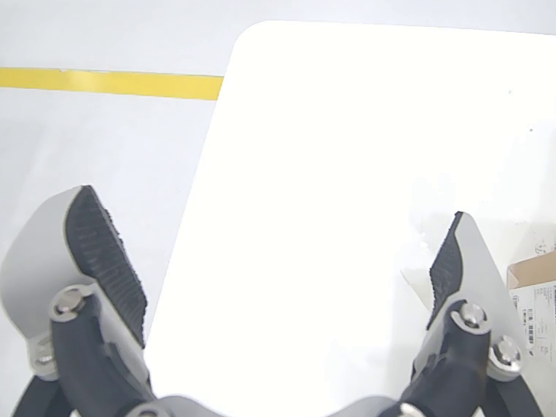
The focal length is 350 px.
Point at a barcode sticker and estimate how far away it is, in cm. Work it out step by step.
Position in the image: (536, 305)
Endpoints: (536, 285), (538, 356)
Apparent span = √((538 − 536)² + (356 − 285)²) = 71 px
Real span ≈ 5.7 cm
Depth = focal length × real span ÷ apparent span = 350 × 5.7 ÷ 71 = 28.1 cm
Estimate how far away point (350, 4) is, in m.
1.26
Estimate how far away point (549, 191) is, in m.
0.37
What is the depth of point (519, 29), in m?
1.13
